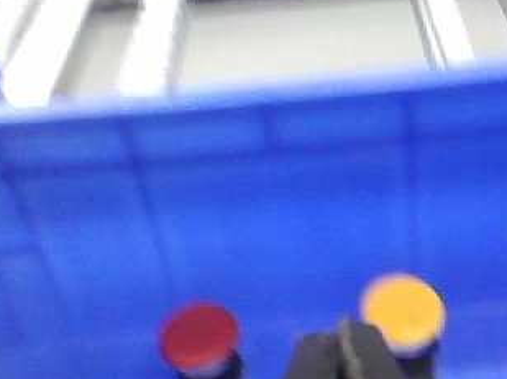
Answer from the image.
**Question:** If sunlight bounced off a mirror at the red cap located at x=200, y=335 and landed on the yellow button located at x=404, y=307, which way in the frame would the reflected light travel, left or right?
**Answer:** right

**Question:** Compared with panning right, does panning the camera left carry more or less chance of the yellow button located at x=404, y=307 blocking the middle of the view?
**Answer:** less

